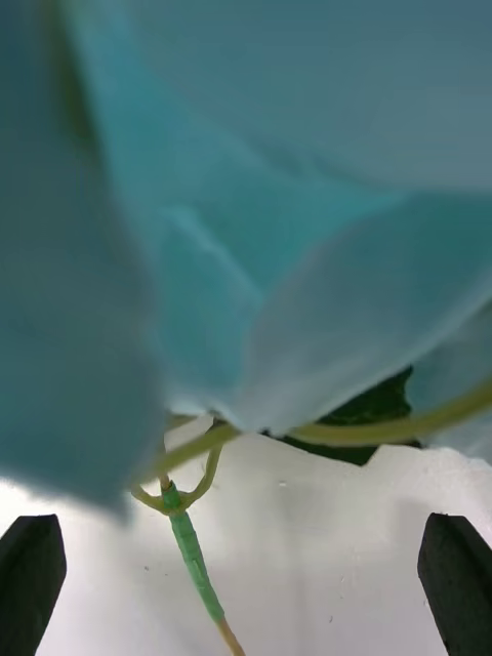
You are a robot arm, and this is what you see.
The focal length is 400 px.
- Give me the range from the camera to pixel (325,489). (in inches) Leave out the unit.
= 5.1
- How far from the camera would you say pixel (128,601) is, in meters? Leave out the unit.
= 0.140
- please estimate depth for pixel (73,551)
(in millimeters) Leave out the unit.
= 137
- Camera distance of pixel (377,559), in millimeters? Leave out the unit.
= 133
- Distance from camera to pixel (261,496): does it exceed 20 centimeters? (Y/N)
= N
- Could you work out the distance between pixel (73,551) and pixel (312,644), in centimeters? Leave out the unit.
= 9.0
